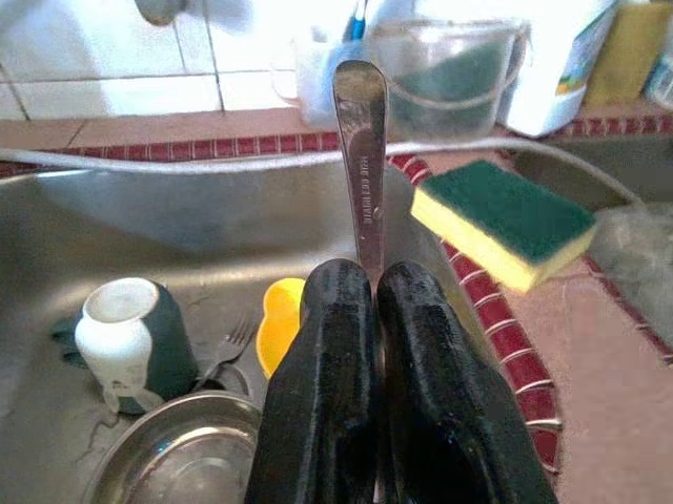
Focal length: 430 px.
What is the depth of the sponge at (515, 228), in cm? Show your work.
Real span ≈ 10.0 cm
Edge pixels: (437, 176), (567, 262)
Span in the image = sqrt((567 - 437)^2 + (262 - 176)^2) = 156 px
Distance from the camera = focal length * real span / span in the image = 430 * 10.0 / 156 = 27.6 cm
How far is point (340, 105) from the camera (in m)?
0.122
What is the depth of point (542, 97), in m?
0.370
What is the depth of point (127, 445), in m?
0.314
